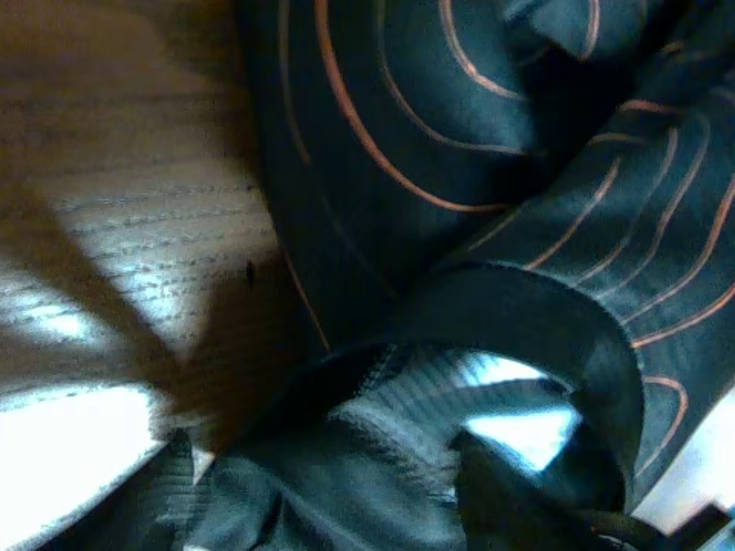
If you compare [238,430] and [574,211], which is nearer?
[574,211]

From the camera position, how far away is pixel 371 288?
98mm

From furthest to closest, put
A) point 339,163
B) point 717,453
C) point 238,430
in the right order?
1. point 717,453
2. point 238,430
3. point 339,163

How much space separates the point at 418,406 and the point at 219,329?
0.045 metres

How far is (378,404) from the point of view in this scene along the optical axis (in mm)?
91

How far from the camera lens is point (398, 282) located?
9.8 centimetres

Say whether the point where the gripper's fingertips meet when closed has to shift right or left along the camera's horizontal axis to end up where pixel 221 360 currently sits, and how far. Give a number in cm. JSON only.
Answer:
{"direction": "left", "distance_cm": 2.4}

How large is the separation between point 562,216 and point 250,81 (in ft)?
0.205

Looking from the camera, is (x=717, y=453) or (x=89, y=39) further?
(x=717, y=453)

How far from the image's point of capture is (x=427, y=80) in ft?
0.277

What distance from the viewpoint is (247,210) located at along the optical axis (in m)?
0.097

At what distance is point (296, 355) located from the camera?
121 millimetres

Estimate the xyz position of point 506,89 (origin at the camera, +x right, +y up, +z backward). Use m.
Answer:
(0.024, 0.033, -0.089)

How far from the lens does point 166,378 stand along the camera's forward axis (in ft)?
0.338

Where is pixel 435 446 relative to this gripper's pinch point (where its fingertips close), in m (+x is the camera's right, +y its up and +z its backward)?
(0.021, 0.003, 0.004)

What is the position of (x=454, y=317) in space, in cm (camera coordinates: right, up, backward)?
(1.4, -0.7, -8.6)

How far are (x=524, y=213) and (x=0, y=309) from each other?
9.4 cm

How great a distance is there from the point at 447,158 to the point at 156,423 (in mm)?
83

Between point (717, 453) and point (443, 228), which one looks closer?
point (443, 228)

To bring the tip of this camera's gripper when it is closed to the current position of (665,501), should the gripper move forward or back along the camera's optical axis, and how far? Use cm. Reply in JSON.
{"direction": "forward", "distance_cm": 31.6}

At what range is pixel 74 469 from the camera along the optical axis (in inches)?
3.90

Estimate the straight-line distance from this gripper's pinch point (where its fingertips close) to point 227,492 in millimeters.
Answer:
20

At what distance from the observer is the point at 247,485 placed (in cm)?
9.5

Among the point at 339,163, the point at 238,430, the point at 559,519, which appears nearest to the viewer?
the point at 559,519

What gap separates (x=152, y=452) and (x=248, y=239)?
0.177 feet

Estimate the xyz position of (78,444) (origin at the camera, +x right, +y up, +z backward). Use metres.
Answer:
(-0.060, -0.035, -0.097)

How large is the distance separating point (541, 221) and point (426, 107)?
1.19 inches
